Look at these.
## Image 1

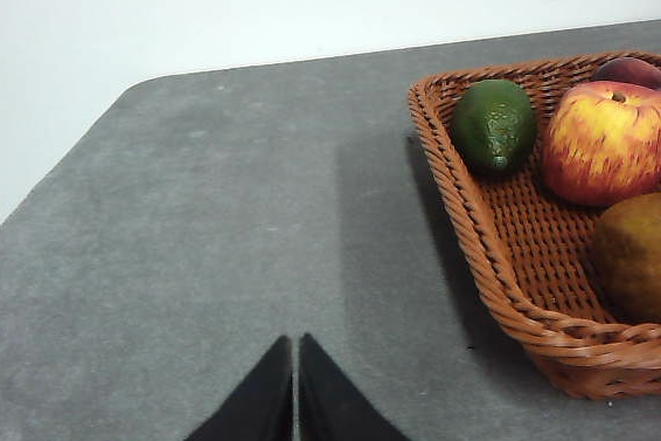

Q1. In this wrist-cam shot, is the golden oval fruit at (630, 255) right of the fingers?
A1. yes

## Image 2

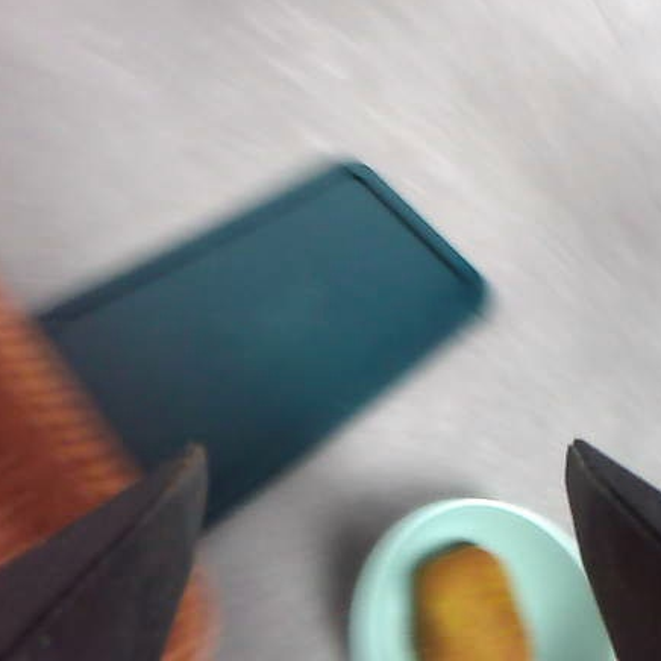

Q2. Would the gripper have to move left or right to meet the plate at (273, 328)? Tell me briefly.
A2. Left, no doubt.

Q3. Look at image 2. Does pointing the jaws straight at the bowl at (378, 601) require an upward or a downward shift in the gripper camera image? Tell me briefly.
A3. Needs to go down.

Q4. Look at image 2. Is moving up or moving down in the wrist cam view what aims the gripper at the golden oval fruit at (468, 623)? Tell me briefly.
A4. Down, toward the golden oval fruit at (468, 623).

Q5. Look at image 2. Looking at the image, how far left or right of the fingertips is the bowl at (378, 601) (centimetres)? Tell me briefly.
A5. Probably 0.7 centimeters left.

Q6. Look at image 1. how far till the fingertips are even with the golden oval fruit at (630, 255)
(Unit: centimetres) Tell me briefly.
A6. 11.5 centimeters or so.

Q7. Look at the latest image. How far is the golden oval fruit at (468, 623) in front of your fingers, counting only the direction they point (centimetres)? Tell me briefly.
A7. Something like 13.9 centimeters.

